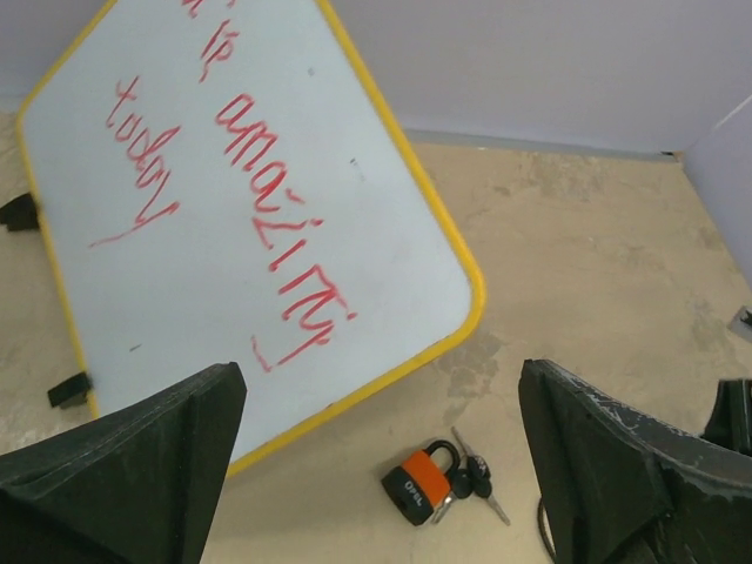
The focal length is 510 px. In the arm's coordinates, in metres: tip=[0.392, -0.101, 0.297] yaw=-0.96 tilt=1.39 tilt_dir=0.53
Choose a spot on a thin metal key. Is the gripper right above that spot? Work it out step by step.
Thin metal key: at (479, 472)
Spot straight below the gripper: (253, 506)
Offset right in the image ≈ 0.183 m
Offset up in the image ≈ 0.033 m
Image right, in the arm's axes = (cos(yaw), sin(yaw)) = (cos(-0.96), sin(-0.96)) = (0.574, -0.819)
Image up, in the arm's axes = (-sin(yaw), cos(yaw)) = (0.819, 0.574)
Move = offset right × image right + offset up × image up = 0.183 × (0.574, -0.819) + 0.033 × (0.819, 0.574) = (0.132, -0.131) m
New position = tip + move = (0.392, -0.101) + (0.132, -0.131) = (0.524, -0.232) m
Distance to move = √(0.132² + (-0.131)²) = 0.186 m
Lined up (within 0.02 m)? 0.186 ≥ 0.02, so no
